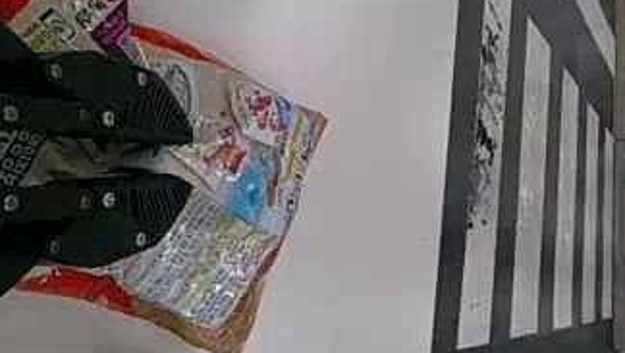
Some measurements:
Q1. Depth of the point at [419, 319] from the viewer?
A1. Approx. 17.8 in

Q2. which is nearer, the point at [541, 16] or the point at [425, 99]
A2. The point at [425, 99]

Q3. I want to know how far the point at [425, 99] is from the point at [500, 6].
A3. Approx. 100.3 in

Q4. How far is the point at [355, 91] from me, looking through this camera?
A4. Approx. 15.0 in

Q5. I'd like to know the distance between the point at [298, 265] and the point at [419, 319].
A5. Approx. 7.7 in

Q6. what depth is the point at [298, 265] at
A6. Approx. 13.0 in

